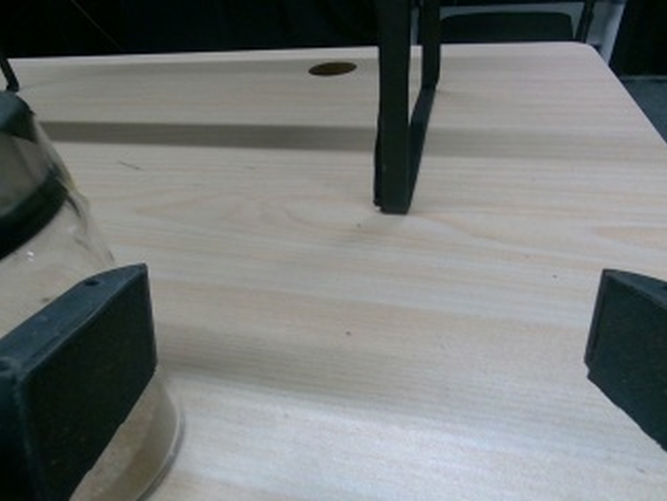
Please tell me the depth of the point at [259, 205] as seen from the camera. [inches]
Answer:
Maybe 10.1 in.
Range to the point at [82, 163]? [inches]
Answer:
It's 12.8 in away.
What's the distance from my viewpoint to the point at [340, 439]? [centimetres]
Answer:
14.1 cm from the camera.
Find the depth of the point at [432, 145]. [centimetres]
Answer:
I'd estimate 30.0 cm.
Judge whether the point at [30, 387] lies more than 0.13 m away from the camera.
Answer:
no
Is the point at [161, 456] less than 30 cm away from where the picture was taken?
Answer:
yes
